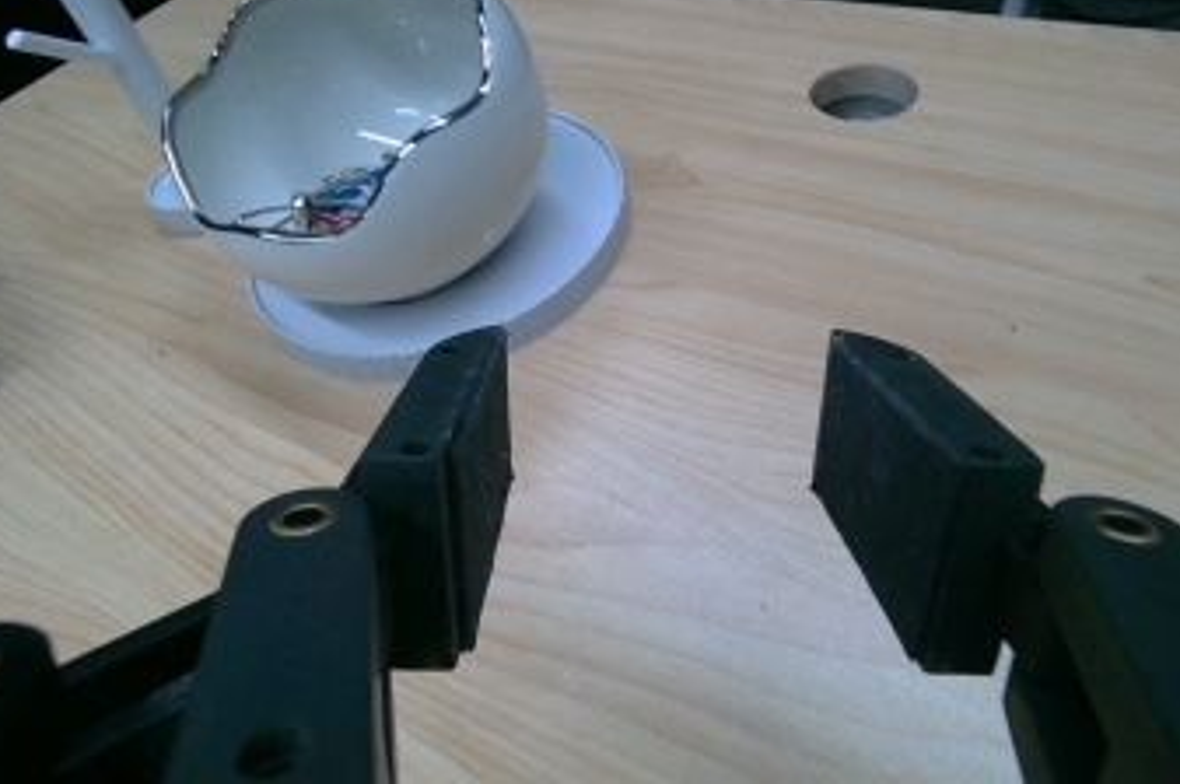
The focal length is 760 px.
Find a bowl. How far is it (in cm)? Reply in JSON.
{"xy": [355, 124], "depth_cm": 32.1}
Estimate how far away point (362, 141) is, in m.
0.322
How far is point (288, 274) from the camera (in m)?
0.256
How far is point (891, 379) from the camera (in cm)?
9.0
